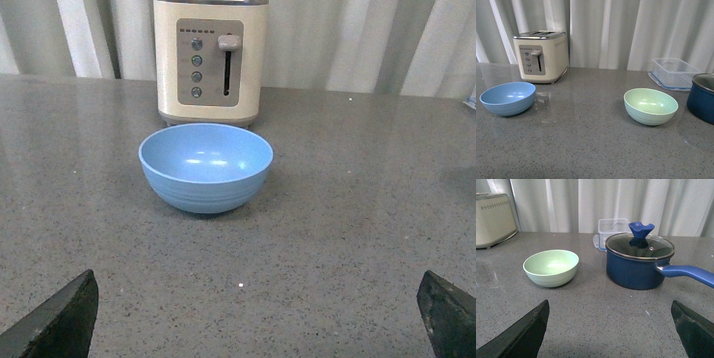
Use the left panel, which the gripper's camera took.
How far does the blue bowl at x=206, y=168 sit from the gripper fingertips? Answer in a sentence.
It measures 34.6 centimeters.
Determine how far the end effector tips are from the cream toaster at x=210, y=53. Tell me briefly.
About 44.9 centimeters.
